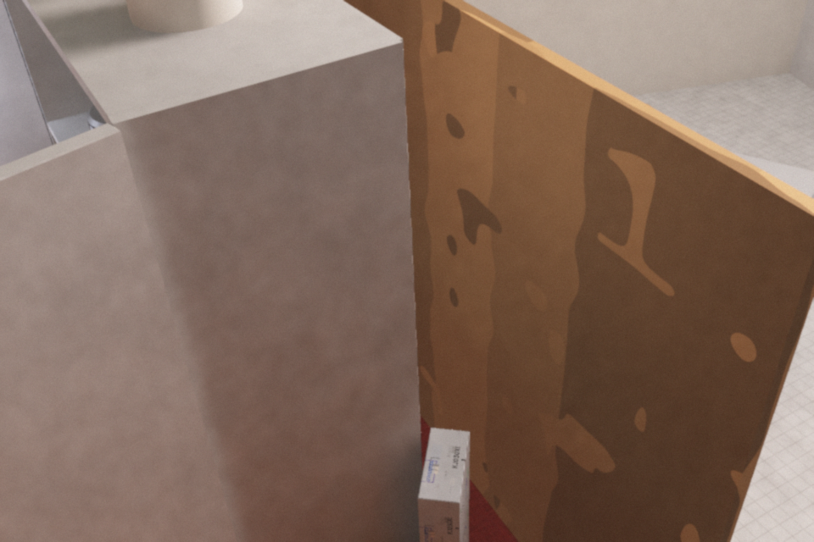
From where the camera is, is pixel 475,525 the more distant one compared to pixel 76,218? yes
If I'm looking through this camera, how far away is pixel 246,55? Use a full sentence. The camera is separated from pixel 246,55 by 0.567 m.
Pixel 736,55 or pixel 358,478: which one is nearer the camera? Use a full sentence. In this photo, of pixel 736,55 and pixel 358,478, the one closer to the camera is pixel 358,478.
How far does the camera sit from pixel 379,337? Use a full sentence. The z-distance from the camera to pixel 379,337 is 0.718 m.
